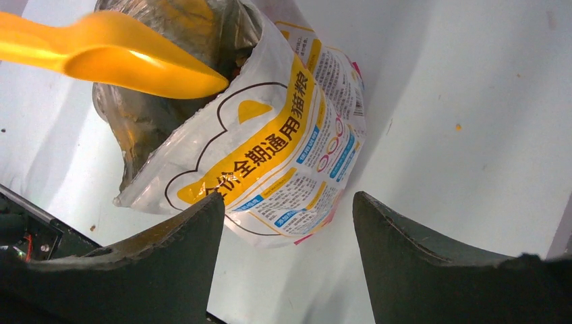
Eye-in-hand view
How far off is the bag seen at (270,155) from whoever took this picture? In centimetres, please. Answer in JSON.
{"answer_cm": 22.1}
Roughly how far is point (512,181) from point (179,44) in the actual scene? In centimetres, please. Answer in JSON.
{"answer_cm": 44.8}
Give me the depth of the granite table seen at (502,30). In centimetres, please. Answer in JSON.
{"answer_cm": null}
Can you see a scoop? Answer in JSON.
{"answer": true}
